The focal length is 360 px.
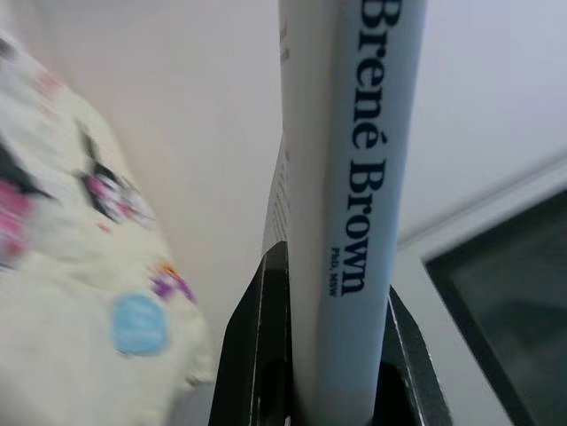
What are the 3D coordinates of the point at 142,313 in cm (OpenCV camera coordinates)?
(-20.0, 14.4, 50.0)

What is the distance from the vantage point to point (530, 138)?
0.864 m

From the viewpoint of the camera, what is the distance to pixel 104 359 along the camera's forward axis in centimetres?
37.7

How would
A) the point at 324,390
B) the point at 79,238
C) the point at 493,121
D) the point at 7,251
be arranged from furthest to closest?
the point at 493,121 → the point at 79,238 → the point at 7,251 → the point at 324,390

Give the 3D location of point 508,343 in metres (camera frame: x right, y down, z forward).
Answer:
(0.565, 0.336, 0.902)

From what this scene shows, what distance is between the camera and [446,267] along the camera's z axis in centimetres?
91.6

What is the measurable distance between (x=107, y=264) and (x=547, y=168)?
982 mm

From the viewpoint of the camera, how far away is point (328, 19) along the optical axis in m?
0.043

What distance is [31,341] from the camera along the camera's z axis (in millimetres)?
305

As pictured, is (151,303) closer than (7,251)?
No

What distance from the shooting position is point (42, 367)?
0.984ft

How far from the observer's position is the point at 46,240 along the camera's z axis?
39.5 cm

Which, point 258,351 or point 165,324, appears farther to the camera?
point 165,324

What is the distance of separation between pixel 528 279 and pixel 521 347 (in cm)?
17.4

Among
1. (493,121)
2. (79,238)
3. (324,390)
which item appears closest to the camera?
(324,390)

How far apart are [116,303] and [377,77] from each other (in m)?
0.501

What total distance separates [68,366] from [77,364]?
11mm

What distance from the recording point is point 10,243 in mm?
321

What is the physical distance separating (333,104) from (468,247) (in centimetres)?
101.0

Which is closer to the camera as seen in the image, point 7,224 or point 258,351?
point 258,351

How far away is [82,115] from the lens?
759 mm

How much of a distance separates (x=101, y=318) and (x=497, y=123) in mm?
918

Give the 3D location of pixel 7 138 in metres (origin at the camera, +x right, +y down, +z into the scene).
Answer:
(-0.316, -0.082, 0.406)
